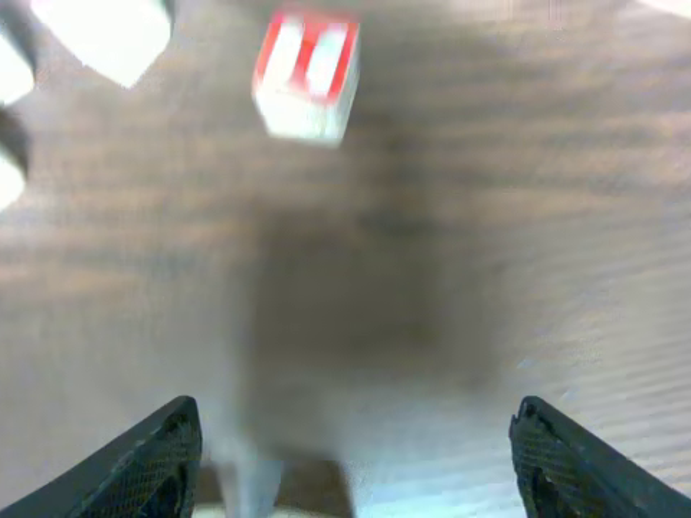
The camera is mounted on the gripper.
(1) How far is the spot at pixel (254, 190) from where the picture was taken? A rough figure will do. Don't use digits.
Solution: Eighteen centimetres
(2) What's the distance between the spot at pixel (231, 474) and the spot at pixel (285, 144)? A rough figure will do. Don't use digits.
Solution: Twelve centimetres
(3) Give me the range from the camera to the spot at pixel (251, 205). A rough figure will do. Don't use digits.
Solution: Eighteen centimetres
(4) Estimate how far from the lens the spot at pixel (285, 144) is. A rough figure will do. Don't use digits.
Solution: Nineteen centimetres
